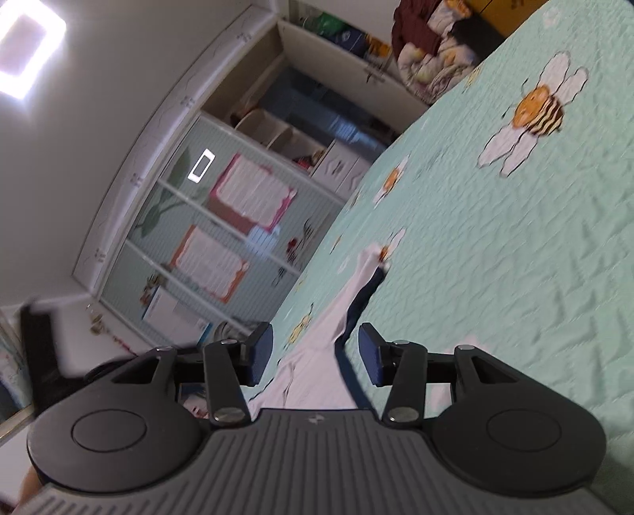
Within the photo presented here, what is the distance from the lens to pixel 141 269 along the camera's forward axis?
7.668 ft

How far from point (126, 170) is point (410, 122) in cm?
278.0

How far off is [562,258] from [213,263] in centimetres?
248.7

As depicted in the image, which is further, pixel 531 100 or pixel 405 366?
pixel 531 100

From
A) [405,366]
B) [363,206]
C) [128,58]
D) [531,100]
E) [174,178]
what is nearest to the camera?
[405,366]

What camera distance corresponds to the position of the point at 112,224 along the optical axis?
226.1 centimetres

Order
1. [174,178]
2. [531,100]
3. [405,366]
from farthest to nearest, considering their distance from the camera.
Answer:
[174,178], [531,100], [405,366]

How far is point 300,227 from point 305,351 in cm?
189.5

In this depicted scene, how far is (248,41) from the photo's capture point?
2189 millimetres

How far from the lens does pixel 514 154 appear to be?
0.225 metres

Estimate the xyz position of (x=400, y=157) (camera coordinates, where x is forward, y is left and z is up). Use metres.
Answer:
(0.842, -0.249, 0.307)

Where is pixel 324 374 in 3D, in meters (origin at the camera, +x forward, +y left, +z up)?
(0.374, -0.008, -0.157)

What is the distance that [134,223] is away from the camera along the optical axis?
2.314m

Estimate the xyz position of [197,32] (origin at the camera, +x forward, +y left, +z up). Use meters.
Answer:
(1.927, 1.093, 2.045)

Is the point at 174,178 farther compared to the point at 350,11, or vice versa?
the point at 174,178

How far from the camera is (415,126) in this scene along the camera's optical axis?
89.1cm

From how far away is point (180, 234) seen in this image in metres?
2.353

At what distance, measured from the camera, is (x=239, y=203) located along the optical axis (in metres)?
2.336

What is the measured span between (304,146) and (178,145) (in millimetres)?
1183

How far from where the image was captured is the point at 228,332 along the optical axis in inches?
95.45

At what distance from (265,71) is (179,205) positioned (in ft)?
5.776

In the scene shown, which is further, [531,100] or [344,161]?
[344,161]

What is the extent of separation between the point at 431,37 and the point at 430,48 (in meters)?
0.065
